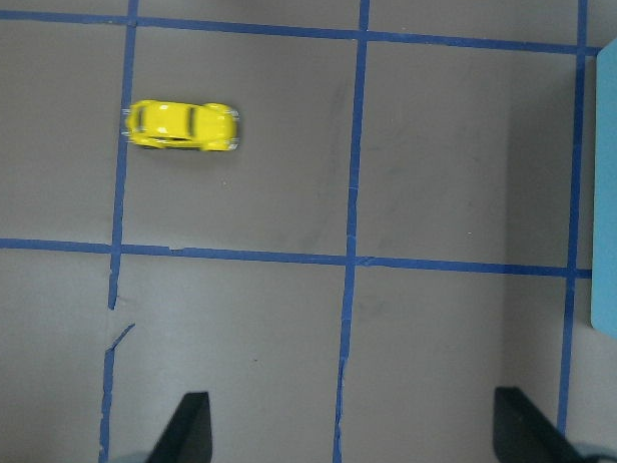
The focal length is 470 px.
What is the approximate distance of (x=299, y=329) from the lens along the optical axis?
0.49 m

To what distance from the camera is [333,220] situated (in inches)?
19.49

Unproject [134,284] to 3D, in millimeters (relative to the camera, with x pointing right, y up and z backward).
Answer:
(-183, -55, -493)

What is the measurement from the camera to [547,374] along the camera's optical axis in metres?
0.50

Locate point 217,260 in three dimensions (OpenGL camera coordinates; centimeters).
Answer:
(-9.6, -3.0, -49.4)

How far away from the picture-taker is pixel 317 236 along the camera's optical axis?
19.49 inches

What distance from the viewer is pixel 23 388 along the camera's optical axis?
0.49 meters

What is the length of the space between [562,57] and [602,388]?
36.0 cm

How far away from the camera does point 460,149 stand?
0.50m

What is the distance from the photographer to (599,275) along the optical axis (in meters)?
0.48

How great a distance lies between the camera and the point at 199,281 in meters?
0.49

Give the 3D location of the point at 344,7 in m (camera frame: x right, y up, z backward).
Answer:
(0.038, 0.238, -0.495)

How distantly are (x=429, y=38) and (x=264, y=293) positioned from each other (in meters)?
0.32

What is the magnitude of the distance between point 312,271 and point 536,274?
241 millimetres

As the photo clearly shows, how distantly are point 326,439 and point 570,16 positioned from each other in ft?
1.72

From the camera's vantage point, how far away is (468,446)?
0.50 metres

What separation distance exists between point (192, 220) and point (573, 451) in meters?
0.43

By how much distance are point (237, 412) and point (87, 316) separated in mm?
188
